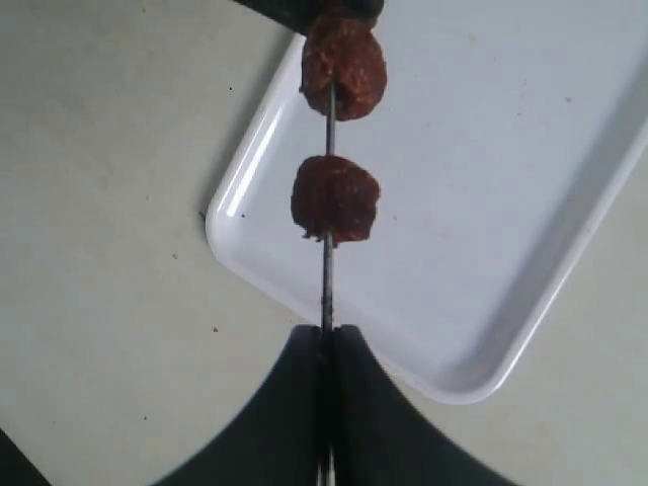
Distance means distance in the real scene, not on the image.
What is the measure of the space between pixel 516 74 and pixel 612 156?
0.063 m

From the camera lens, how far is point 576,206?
0.833ft

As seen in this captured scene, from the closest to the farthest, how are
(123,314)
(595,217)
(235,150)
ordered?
(595,217)
(235,150)
(123,314)

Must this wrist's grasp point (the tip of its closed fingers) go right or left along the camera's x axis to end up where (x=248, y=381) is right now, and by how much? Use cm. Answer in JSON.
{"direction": "left", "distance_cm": 4.7}

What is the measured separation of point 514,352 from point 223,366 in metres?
0.170

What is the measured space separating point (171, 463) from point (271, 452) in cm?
29.4

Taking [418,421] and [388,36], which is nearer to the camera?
[418,421]

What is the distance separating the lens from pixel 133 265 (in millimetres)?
333

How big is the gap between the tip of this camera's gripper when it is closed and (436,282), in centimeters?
16.5

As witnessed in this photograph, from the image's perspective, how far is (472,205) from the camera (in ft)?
0.883

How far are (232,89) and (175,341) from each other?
0.165 m

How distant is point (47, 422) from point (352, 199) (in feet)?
1.135

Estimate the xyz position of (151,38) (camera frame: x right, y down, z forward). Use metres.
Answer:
(-0.113, -0.122, 0.334)

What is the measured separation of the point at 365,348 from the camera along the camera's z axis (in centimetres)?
10.3

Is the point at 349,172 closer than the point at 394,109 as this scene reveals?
Yes

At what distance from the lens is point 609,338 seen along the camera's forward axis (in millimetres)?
250

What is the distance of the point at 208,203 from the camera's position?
31.8cm

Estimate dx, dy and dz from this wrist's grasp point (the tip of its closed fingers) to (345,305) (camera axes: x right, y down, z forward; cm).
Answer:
(1.2, 1.4, 16.8)

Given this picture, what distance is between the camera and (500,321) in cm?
26.4

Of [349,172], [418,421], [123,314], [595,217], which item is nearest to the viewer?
[418,421]

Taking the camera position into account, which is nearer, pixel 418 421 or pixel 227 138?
pixel 418 421

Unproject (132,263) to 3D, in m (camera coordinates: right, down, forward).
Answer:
(-0.126, 0.027, 0.333)

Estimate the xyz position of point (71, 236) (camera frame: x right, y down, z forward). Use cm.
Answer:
(-17.3, 0.9, 34.8)

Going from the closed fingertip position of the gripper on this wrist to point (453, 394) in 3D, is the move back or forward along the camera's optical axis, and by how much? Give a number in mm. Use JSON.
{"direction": "forward", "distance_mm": 143}

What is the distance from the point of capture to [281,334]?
11.84 inches

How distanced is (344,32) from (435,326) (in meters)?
0.196

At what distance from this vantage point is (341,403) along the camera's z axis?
0.088m
